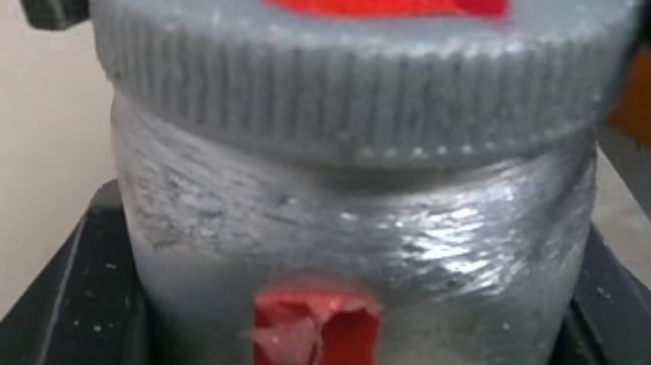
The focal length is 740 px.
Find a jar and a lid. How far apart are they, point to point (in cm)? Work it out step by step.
Jar: pixel (367, 255), depth ≈ 5.6 cm
Lid: pixel (367, 10), depth ≈ 5.3 cm
Gap across the image ≈ 1.8 cm
Depth gap = 5.6 - 5.3 = 0.3 cm
Distance = sqrt(gap across the image^2 + depth gap^2) = sqrt(1.8^2 + 0.3^2) = 1.8 cm
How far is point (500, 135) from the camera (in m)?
0.05
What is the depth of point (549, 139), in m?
0.05
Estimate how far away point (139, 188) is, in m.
0.06
